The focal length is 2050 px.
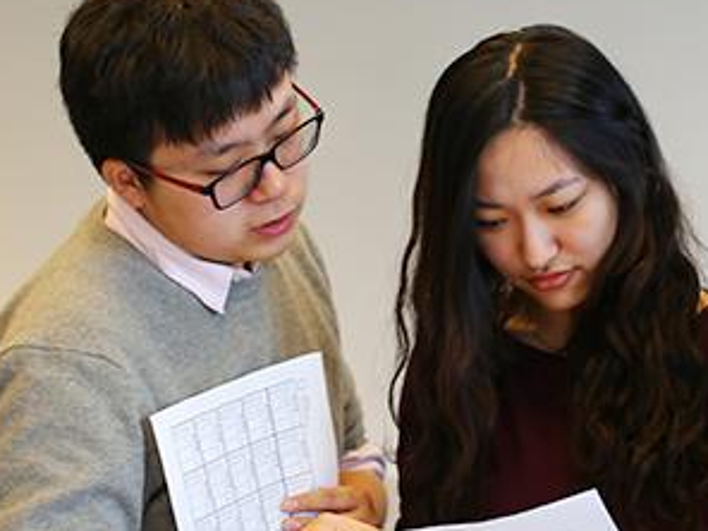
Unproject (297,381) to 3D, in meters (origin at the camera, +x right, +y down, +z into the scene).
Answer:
(-0.05, 0.11, 1.86)

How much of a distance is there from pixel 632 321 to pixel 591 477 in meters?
0.14

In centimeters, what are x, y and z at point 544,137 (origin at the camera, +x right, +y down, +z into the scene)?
(16, -11, 171)

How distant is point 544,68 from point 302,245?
0.38m

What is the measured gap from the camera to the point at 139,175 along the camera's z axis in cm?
179

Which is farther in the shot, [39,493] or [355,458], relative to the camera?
[355,458]

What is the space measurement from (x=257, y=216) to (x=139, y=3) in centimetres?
21

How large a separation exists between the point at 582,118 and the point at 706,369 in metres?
0.24

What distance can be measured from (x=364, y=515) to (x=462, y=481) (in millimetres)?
148

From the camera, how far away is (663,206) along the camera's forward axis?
1775mm

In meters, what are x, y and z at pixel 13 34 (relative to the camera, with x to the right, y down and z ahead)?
(-0.78, -0.53, 4.78)

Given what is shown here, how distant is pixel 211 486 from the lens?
5.80 feet

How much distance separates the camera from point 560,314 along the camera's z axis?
1797mm

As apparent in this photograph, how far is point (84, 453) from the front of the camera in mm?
1681

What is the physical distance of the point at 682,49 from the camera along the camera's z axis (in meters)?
4.22

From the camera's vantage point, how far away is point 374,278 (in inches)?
177

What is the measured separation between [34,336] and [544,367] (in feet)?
1.44

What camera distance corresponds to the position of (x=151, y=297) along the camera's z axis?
179 cm

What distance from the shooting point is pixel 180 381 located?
178 cm
